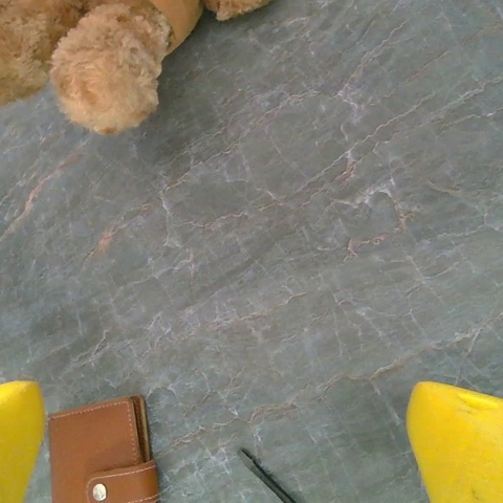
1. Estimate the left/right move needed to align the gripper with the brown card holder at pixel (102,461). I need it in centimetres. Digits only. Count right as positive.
-7.8
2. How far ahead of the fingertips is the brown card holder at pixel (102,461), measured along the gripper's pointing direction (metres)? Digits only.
0.105
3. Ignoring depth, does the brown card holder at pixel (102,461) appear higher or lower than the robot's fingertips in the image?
lower
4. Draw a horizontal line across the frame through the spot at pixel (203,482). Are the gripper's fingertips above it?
yes
